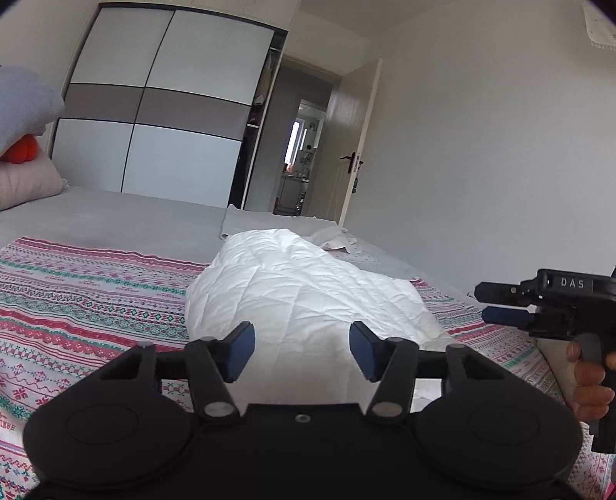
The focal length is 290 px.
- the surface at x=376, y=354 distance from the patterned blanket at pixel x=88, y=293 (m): 0.419
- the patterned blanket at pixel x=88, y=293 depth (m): 0.340
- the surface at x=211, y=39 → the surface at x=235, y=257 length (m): 2.253
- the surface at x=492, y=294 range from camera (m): 0.193
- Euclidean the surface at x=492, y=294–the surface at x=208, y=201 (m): 2.123
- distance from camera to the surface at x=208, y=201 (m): 2.077
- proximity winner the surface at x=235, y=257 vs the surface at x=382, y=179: surface at x=235, y=257
